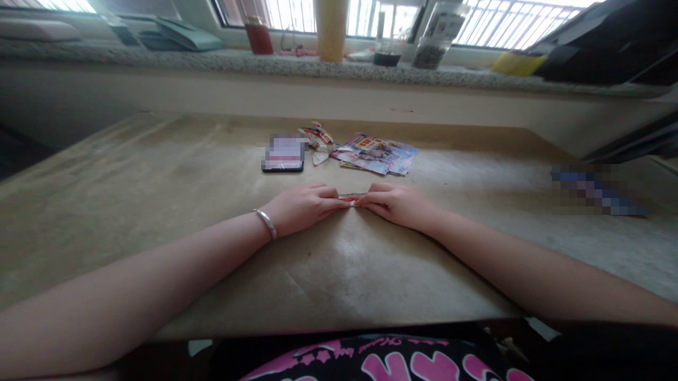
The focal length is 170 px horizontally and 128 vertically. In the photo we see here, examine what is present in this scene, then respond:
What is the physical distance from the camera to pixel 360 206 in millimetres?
287

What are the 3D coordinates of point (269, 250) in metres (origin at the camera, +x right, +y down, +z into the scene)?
(-0.099, 0.105, 0.226)

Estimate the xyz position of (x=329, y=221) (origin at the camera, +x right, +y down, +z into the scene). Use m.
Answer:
(-0.024, 0.062, 0.267)

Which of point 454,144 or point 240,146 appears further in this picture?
point 454,144

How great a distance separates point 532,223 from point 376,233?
27.0cm

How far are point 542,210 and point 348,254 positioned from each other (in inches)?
14.73

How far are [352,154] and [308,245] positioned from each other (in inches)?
10.67

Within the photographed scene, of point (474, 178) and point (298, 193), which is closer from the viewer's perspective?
point (298, 193)

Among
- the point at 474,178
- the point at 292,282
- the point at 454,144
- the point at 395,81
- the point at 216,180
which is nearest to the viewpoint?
the point at 292,282

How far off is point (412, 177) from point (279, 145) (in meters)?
0.319

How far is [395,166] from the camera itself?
36.9 cm

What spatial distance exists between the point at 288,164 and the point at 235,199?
125 millimetres

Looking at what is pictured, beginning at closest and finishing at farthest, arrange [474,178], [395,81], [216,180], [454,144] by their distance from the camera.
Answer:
[216,180], [474,178], [395,81], [454,144]

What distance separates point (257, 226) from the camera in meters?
0.193

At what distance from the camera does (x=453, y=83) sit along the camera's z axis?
0.415 meters

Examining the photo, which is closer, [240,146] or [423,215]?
[423,215]

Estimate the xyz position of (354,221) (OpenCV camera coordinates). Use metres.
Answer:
(0.017, 0.064, 0.269)

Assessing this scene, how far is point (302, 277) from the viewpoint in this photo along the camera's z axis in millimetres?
203

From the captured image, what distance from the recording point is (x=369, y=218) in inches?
10.83

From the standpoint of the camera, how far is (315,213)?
217 millimetres

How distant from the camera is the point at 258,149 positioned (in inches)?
14.65

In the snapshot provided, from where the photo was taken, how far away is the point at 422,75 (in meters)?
0.395

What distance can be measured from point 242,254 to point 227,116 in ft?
1.633
